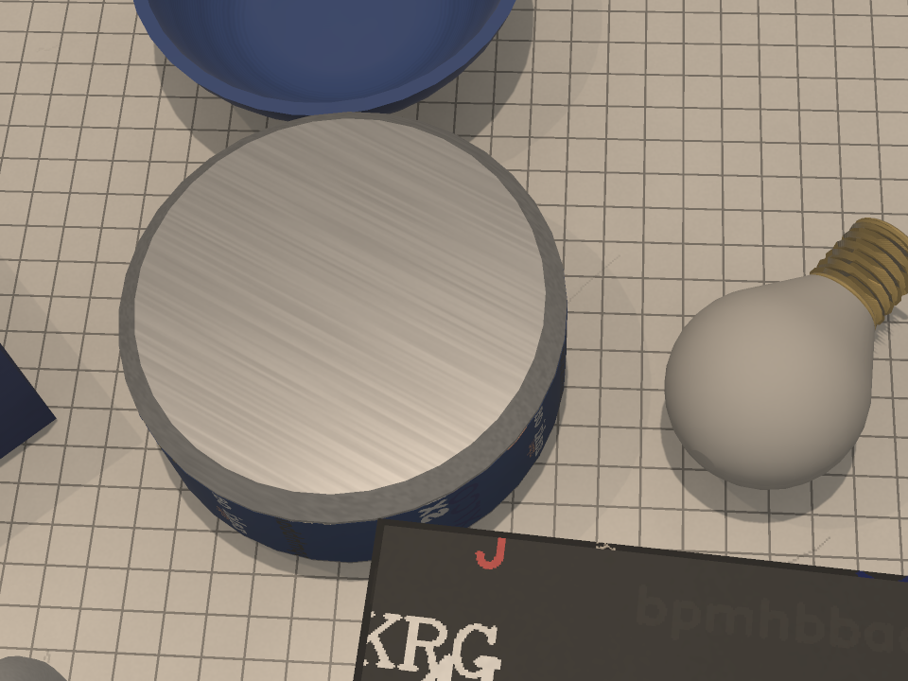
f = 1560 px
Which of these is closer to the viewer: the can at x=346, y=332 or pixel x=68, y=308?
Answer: can at x=346, y=332
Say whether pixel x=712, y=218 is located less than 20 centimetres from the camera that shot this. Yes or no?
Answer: No
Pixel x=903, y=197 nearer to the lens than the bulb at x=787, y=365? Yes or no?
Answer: No
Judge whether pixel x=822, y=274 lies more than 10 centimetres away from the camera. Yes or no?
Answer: Yes
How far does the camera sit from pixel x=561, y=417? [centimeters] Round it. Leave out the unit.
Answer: 32
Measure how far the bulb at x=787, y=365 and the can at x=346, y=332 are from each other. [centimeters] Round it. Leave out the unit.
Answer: 8
